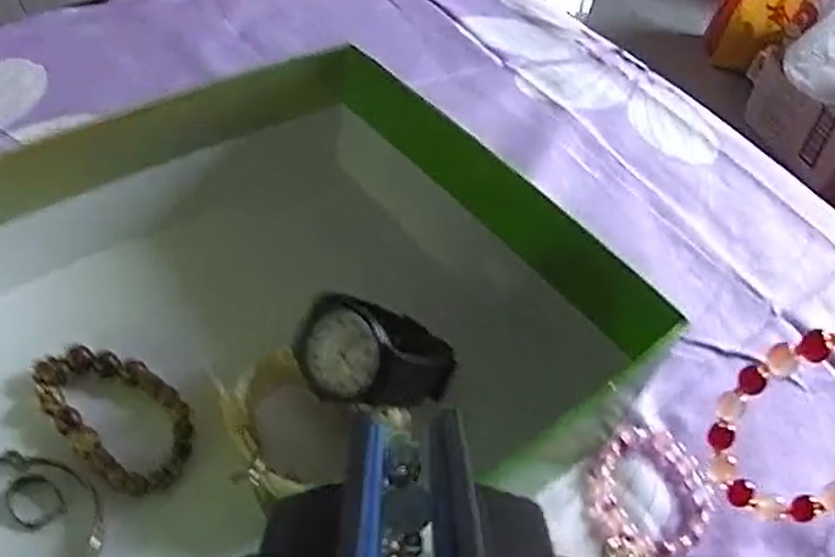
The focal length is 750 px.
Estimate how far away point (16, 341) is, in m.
0.284
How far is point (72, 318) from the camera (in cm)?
29.9
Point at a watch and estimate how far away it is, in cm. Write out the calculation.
Location: (357, 351)
Endpoints: (298, 333), (446, 387)
Apparent size = sqrt((446 - 298)^2 + (387 - 333)^2) = 158 px
Physical size ≈ 5.6 cm
Distance = focal length * physical size / apparent size = 750 * 5.6 / 158 = 26.6 cm
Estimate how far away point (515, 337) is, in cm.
32.8
